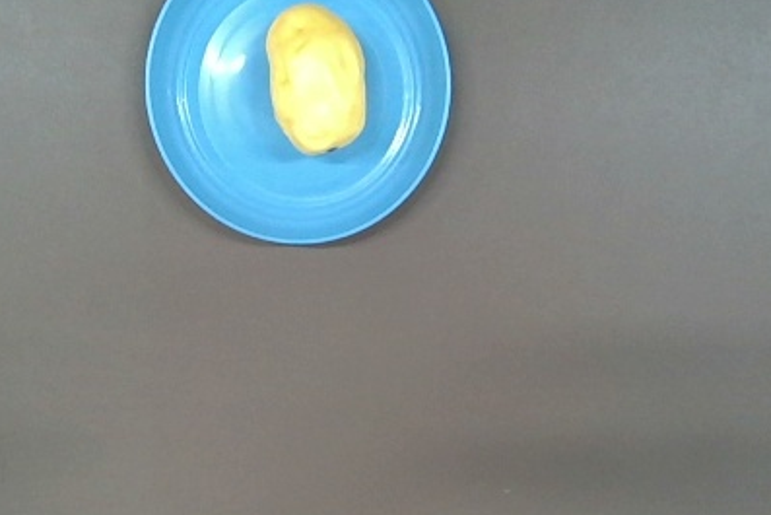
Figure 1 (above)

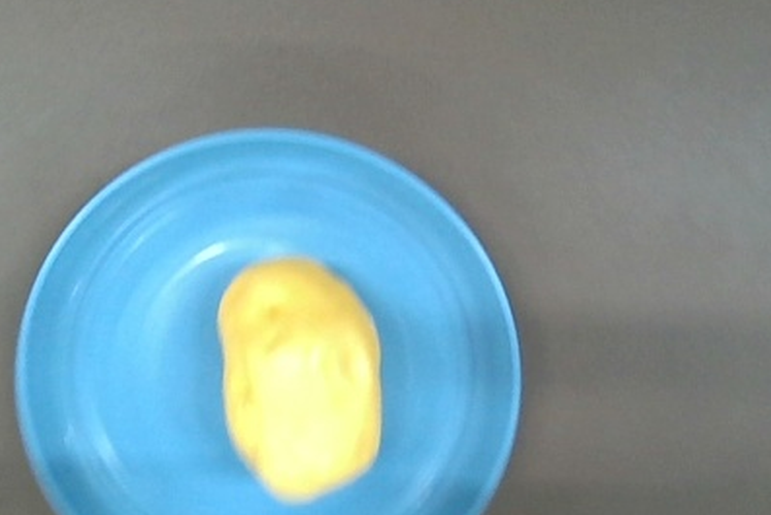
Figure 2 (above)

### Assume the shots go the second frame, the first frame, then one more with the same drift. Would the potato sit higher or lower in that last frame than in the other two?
higher

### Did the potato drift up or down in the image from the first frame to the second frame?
down

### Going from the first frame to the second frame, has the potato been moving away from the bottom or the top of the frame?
the top

